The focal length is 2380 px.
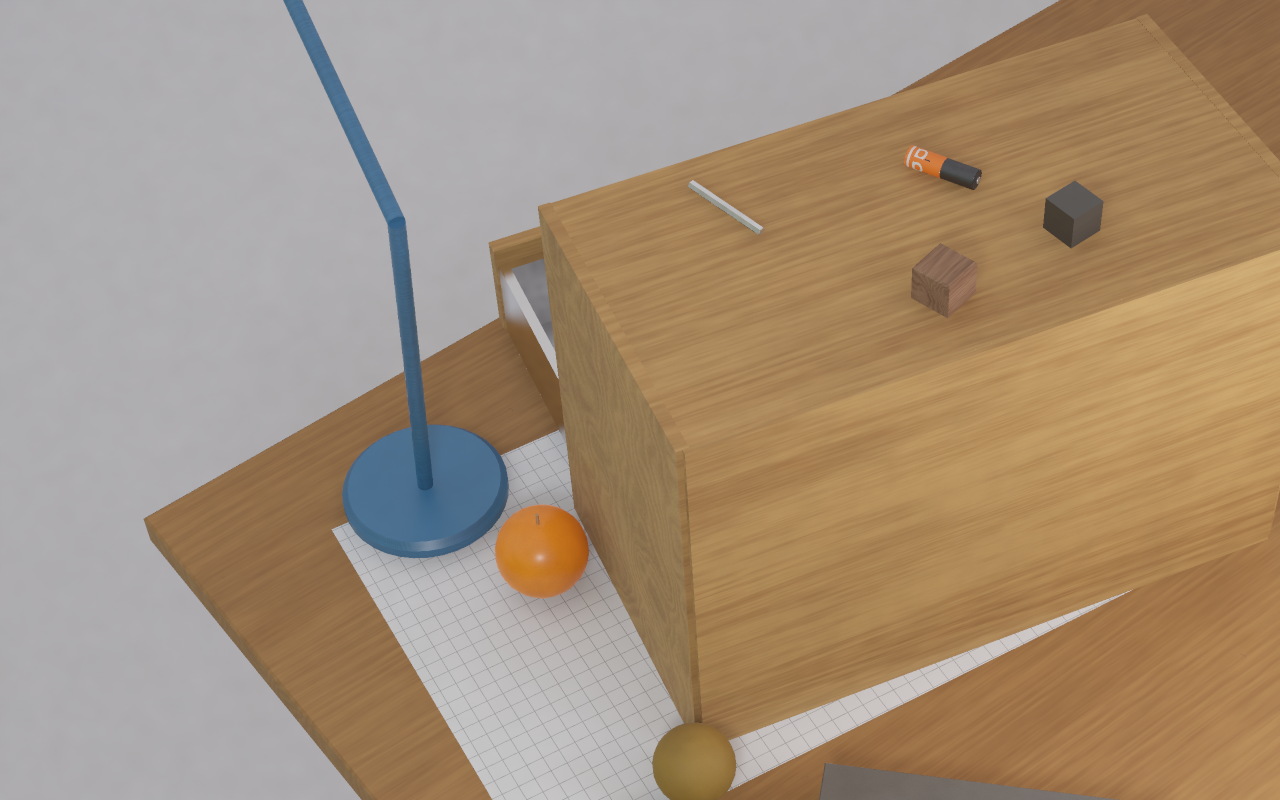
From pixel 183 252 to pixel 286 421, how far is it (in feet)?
1.22

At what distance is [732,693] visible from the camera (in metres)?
1.61

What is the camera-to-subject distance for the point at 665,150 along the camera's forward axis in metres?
3.41

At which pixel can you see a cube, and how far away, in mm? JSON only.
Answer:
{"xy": [1073, 214], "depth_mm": 1498}

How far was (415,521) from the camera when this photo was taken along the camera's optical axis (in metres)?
1.77

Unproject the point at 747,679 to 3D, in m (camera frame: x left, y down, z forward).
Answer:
(-0.072, 0.188, 1.605)

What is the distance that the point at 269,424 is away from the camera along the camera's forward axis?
3098mm

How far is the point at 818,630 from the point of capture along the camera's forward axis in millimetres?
1597

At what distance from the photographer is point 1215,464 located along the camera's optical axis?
5.394 feet

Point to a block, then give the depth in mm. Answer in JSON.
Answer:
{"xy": [944, 280], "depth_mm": 1461}

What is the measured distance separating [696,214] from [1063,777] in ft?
1.49

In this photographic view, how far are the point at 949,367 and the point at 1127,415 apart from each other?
0.17m

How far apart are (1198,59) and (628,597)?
2.555 feet

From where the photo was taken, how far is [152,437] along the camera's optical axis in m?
3.09

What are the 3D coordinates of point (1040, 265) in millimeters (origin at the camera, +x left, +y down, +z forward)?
(-253, -85, 1505)

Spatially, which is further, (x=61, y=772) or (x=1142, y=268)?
(x=61, y=772)

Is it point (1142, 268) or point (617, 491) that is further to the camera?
point (617, 491)

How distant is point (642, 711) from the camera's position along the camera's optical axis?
1668 mm

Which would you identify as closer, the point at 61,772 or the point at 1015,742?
the point at 1015,742
